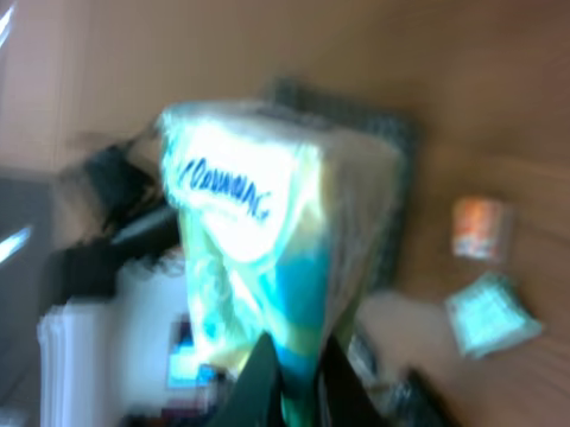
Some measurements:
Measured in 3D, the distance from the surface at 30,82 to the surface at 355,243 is 167 cm.
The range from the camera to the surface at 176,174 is 9 cm.
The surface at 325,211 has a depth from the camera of 7 cm.
